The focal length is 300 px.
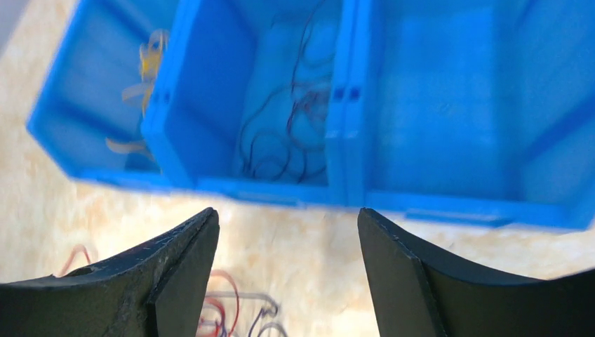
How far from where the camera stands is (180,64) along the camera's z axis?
9.96 inches

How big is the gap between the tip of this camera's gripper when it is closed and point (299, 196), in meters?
0.101

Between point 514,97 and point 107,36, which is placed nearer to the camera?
point 514,97

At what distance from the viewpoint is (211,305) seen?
0.987 ft

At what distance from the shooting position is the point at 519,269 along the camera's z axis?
0.238 meters

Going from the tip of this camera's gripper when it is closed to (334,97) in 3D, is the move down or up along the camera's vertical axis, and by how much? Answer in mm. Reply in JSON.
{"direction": "up", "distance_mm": 69}

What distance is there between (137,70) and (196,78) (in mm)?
176

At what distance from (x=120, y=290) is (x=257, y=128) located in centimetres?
28.7

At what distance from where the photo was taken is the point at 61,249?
0.376 m

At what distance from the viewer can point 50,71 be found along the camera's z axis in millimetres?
301

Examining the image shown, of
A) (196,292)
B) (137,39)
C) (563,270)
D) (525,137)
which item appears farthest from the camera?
(137,39)

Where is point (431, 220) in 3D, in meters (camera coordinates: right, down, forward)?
(0.112, 0.041, 0.252)

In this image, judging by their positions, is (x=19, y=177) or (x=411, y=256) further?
(x=19, y=177)

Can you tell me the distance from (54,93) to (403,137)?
348 millimetres

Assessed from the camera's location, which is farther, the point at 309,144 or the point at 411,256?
the point at 309,144

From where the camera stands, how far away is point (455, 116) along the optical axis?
28.6 centimetres

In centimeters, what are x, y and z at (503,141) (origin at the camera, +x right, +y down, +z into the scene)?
(18.3, -2.6, 26.7)

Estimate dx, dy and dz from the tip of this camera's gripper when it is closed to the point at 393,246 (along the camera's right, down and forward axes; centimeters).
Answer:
(3.5, 0.4, -5.1)

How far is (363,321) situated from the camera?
25.9 centimetres

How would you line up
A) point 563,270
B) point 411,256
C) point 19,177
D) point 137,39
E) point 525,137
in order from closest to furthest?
point 411,256 < point 563,270 < point 525,137 < point 137,39 < point 19,177

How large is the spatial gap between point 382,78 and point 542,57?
0.133 m

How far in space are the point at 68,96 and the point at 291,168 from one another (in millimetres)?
245

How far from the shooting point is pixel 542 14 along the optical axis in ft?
0.791

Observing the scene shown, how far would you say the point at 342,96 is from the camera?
0.660 ft

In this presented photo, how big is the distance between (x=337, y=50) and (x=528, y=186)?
188 mm

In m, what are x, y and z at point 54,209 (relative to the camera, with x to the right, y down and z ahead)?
(-0.325, 0.052, 0.400)

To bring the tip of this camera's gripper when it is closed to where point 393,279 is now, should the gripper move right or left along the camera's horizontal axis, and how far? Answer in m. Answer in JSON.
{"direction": "right", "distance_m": 0.035}
